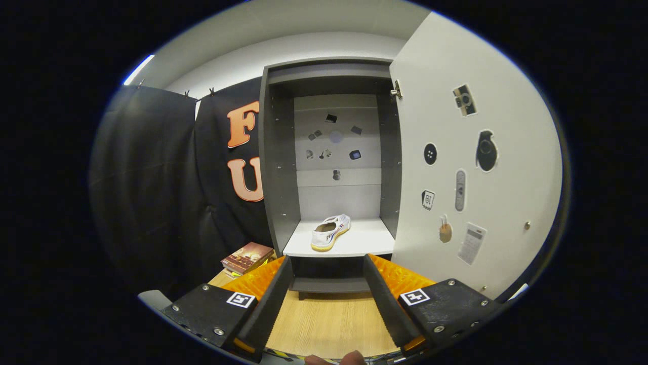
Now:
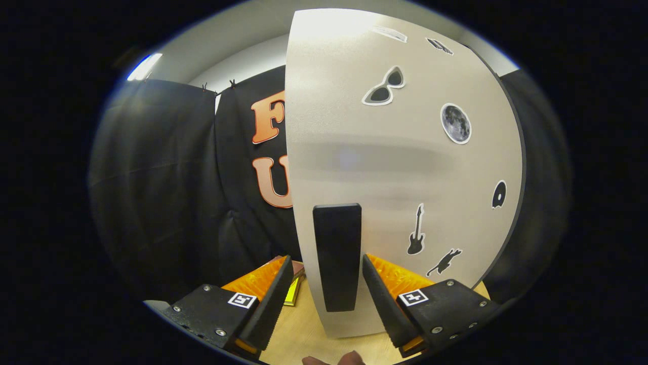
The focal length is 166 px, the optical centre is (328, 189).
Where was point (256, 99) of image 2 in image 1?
[231, 108]
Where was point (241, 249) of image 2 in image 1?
[219, 240]
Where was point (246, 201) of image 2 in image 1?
[222, 197]
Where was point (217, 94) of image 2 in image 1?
[197, 101]
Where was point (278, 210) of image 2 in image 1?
[249, 203]
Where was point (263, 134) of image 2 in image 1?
[237, 139]
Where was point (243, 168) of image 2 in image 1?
[220, 168]
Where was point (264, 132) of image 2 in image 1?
[237, 137]
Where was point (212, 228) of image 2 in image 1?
[194, 222]
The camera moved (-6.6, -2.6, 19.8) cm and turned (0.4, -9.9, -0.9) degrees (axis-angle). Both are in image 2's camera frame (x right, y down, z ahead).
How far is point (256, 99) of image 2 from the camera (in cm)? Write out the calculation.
In image 1: (231, 108)
Lens distortion: too large to triangulate
Depth ≈ 85.2 cm
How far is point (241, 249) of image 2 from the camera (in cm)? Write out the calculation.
In image 1: (219, 240)
Lens distortion: too large to triangulate
Depth ≈ 100.6 cm
